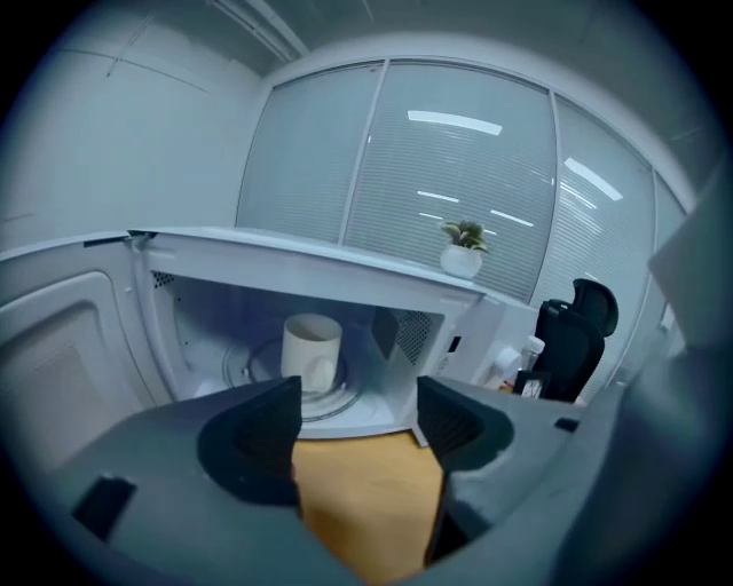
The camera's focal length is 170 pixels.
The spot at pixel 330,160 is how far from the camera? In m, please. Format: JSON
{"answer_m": 0.893}

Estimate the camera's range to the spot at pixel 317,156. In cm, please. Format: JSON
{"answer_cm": 91.0}

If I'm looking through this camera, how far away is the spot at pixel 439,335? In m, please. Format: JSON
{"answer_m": 0.172}

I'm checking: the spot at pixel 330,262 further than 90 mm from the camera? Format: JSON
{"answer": true}

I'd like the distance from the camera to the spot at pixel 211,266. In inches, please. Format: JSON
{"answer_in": 4.0}

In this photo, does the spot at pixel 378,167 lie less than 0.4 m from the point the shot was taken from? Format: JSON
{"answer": false}

